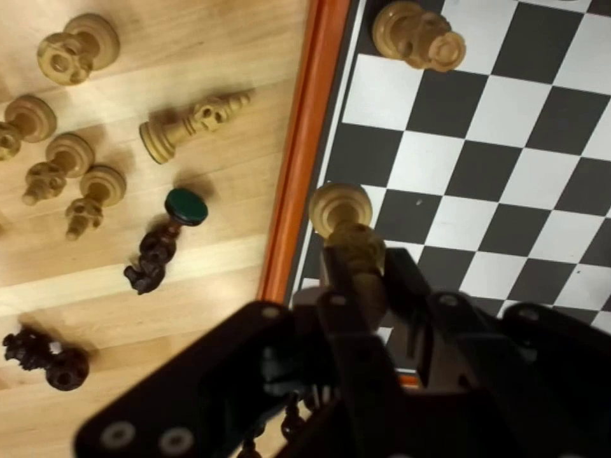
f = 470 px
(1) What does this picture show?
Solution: A black gripper is at a light-coloured chess piece on a black and white chess board, with more light and dark pieces lying on a wooden surface to the left.
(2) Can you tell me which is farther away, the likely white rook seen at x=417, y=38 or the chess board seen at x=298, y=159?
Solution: The chess board is further away.
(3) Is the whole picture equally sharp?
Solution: No, the gripper close to the camera is blurry, while the board and the pieces on the table are clearer.
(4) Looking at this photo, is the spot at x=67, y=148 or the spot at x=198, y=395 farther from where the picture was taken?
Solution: The spot at x=67, y=148, by depth.
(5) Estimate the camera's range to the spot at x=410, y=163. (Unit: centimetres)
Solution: Roughly 29.5 centimeters.
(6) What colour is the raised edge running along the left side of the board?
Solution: It is reddish-orange.
